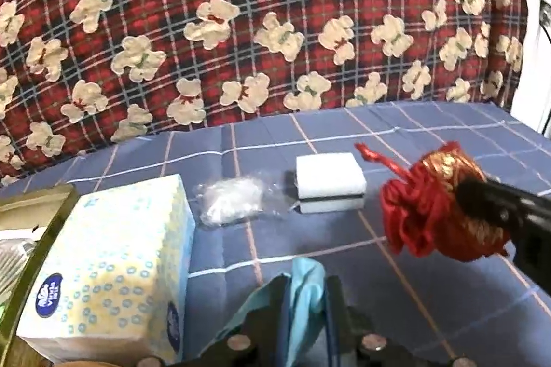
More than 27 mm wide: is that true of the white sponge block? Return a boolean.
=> true
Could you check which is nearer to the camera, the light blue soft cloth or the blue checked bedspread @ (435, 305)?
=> the light blue soft cloth
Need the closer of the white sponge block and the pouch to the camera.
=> the pouch
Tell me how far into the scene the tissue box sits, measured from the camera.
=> approximately 124 mm
